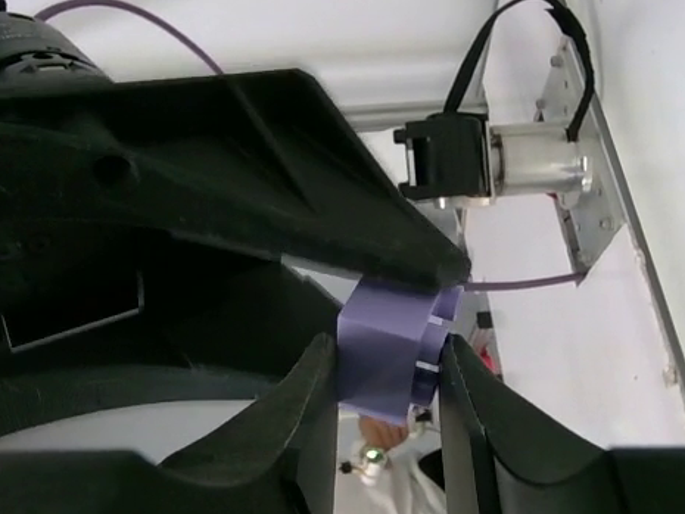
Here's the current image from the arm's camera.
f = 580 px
Question: The spot at column 604, row 249 vs the spot at column 255, row 2: is the first one farther from the camera?
Answer: No

Question: What's the camera-distance offset of the spot at column 251, row 354 beyond the spot at column 413, row 229?
Answer: Approximately 1.1in

Question: Tell me the distance from the viewpoint to the spot at column 560, row 245.
Answer: Approximately 22.8in

Question: Identify whichever of the spot at column 371, row 379 and the spot at column 81, row 455 lies farther from the camera.
Answer: The spot at column 371, row 379

